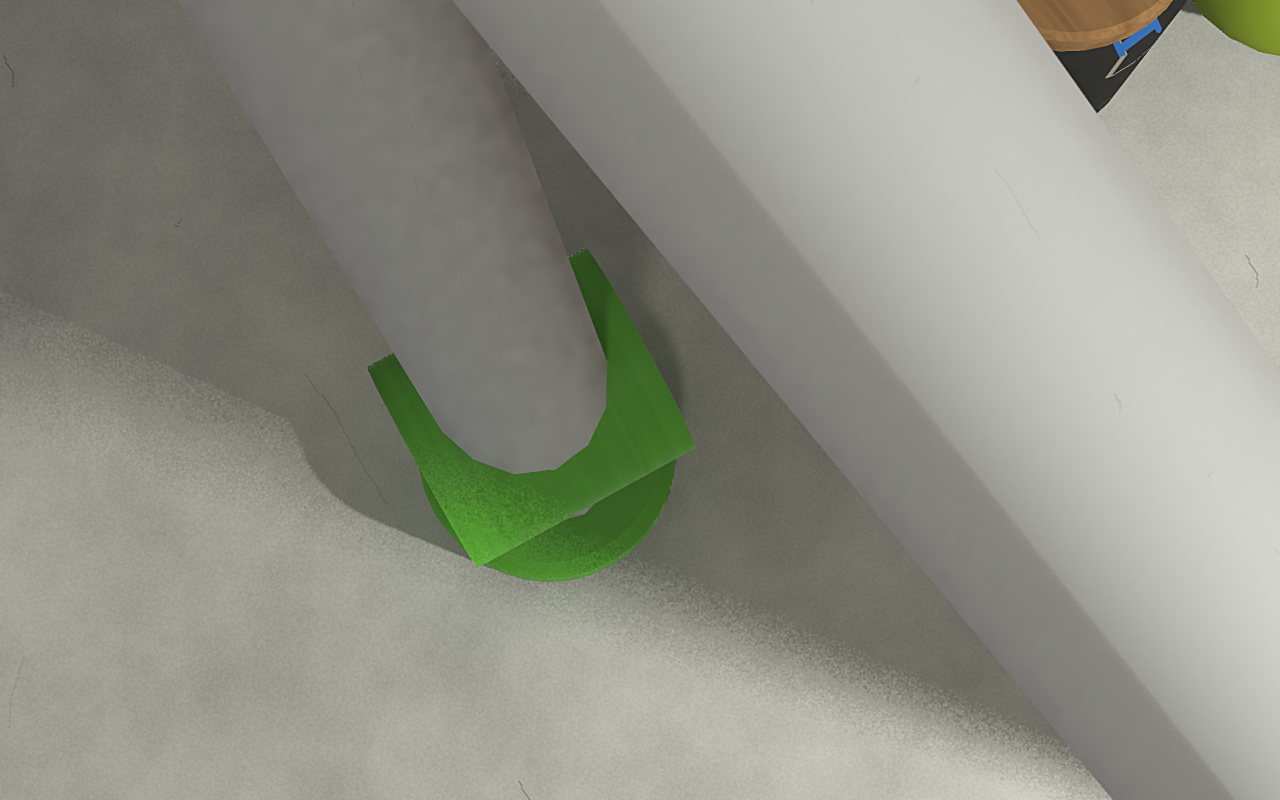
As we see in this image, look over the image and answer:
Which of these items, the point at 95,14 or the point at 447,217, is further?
the point at 95,14

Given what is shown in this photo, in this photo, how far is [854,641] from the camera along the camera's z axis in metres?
0.879

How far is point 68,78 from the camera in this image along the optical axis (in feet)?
2.933

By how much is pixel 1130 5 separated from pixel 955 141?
0.496m

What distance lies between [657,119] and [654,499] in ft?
1.890

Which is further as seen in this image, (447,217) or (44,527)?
(44,527)

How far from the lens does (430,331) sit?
596 mm

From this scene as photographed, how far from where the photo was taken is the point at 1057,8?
76.2 centimetres

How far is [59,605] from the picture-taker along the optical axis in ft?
2.886

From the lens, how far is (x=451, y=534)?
2.790 feet

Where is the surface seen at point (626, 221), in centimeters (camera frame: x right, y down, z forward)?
(-0.4, -5.0, 89.0)

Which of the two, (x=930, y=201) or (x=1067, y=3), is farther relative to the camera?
(x=1067, y=3)

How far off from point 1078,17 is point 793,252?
495 millimetres

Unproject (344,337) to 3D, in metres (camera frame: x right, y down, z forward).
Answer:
(-0.083, -0.018, 0.887)

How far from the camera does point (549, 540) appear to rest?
2.777ft

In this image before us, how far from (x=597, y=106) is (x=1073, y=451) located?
0.057m

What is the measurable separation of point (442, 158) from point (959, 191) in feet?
0.791

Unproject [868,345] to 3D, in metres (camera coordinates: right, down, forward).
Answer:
(0.021, -0.005, 0.287)

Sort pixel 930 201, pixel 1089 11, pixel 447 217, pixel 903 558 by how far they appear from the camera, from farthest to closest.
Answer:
pixel 903 558 → pixel 1089 11 → pixel 447 217 → pixel 930 201

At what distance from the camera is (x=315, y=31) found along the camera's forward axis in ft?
1.468

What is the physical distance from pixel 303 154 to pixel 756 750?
407mm

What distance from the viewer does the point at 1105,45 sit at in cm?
77.3

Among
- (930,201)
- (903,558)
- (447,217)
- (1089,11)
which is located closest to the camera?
(930,201)
